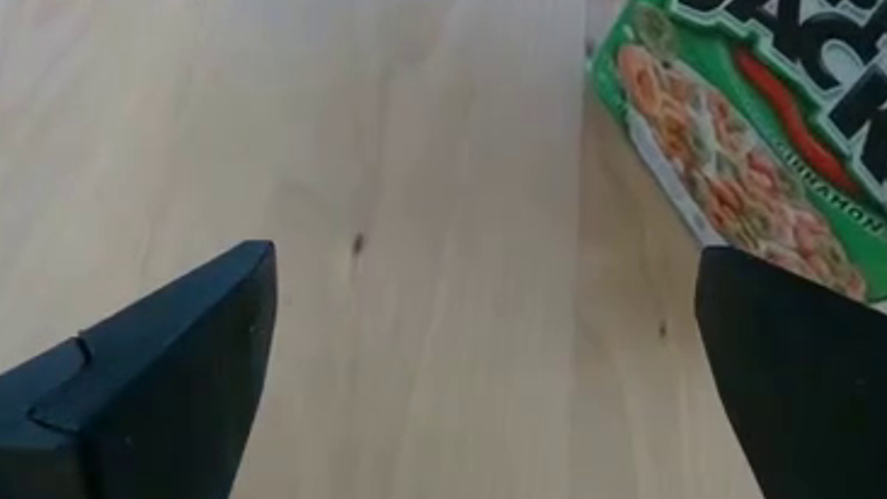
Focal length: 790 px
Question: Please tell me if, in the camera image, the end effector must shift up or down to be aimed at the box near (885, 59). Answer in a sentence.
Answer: The gripper, to aim squarely at the box, must move in the image up.

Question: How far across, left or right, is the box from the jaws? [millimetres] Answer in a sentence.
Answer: The side offset from the fingertips to the box works out to 55 millimetres to the right.

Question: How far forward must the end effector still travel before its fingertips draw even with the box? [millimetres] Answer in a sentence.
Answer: The box lies ahead of the gripper tips, along the gripper axis, by 8 millimetres.

